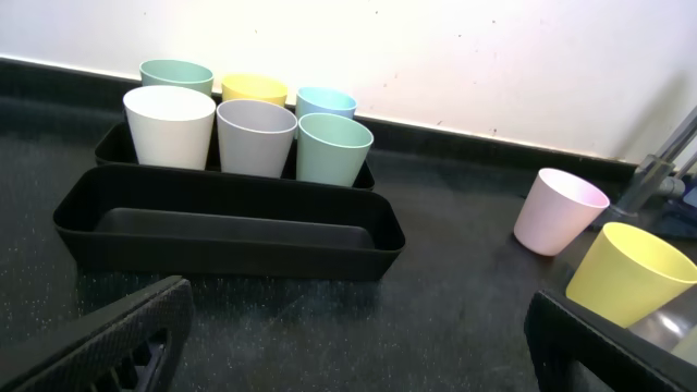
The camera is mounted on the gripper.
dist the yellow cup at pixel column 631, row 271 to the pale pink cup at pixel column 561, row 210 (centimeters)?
About 9.4cm
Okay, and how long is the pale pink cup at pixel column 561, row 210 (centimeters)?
About 10.0cm
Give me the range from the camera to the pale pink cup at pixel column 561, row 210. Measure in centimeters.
About 37.5cm
